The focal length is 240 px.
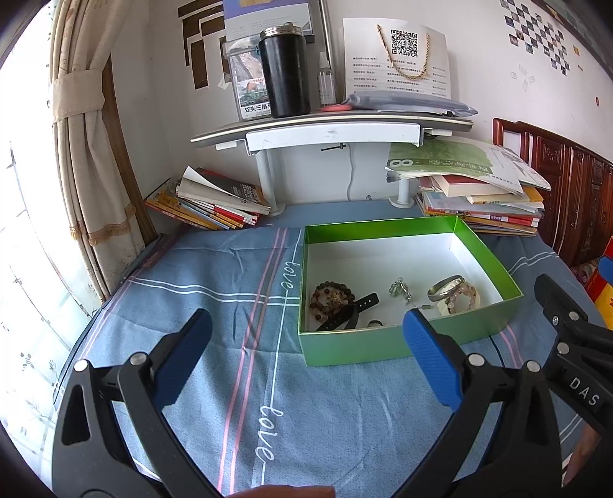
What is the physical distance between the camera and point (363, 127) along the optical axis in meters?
0.279

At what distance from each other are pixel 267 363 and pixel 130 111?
2.111 feet

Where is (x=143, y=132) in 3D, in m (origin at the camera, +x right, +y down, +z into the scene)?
(-0.435, -0.294, 0.465)

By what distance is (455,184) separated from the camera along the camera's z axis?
0.337m

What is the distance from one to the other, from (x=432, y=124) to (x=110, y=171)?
0.597 meters

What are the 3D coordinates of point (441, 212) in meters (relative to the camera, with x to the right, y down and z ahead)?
(0.283, -0.065, 0.433)

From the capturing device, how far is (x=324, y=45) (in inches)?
16.28

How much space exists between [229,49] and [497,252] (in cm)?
63.8

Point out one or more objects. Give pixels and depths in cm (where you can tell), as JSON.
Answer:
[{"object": "silver bangle", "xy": [446, 287]}, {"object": "brown bead bracelet", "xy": [330, 297]}, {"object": "open green box", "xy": [383, 344], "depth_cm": 21.9}, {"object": "white shelf", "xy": [329, 126], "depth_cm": 28.4}, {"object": "black flask", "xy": [285, 71], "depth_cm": 28.4}, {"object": "black strap", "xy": [351, 312], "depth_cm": 29.4}]

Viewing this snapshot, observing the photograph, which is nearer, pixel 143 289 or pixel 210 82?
pixel 143 289

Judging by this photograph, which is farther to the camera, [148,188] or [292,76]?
[148,188]

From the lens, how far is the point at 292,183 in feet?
2.073

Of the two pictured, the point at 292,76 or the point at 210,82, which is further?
the point at 210,82

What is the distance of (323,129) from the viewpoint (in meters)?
0.286

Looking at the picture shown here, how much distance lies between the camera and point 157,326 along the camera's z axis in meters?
0.313

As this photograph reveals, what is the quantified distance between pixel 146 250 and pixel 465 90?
930 mm

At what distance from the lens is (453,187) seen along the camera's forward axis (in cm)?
34.1

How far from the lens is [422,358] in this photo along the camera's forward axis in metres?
0.083
